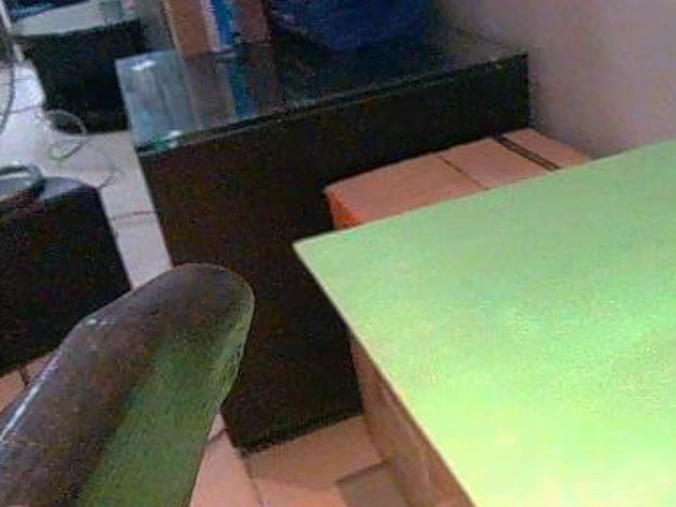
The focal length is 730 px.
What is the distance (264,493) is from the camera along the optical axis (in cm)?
105.7

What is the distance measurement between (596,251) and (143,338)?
0.471 metres

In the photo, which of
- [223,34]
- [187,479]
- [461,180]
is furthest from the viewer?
[223,34]

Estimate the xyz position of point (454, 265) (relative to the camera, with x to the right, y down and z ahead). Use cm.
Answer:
(8.3, 1.0, 50.9)

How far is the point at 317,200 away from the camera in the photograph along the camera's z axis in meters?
0.933

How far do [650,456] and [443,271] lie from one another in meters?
0.205

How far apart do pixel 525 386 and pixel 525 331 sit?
52 millimetres

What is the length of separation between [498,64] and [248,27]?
0.444 m

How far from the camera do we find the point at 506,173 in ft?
2.820

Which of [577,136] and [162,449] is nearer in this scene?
[162,449]

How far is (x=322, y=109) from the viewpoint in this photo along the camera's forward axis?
885mm

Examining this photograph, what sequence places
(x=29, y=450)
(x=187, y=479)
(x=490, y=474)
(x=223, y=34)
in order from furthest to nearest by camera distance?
(x=223, y=34) → (x=490, y=474) → (x=187, y=479) → (x=29, y=450)

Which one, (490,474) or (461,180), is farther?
(461,180)

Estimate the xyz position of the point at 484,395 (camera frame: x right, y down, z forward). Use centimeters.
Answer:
(7.9, 7.7, 38.4)

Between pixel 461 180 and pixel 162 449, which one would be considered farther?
pixel 461 180

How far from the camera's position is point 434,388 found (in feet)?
1.295

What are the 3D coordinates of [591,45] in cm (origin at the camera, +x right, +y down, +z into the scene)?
(30.2, -24.7, 83.0)

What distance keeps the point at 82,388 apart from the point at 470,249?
47.0 cm

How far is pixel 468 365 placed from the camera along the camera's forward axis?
1.339 feet

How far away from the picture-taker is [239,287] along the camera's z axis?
0.340 ft

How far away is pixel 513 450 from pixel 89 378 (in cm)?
30.9

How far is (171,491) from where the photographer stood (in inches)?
3.21

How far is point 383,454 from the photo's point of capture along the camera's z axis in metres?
1.061
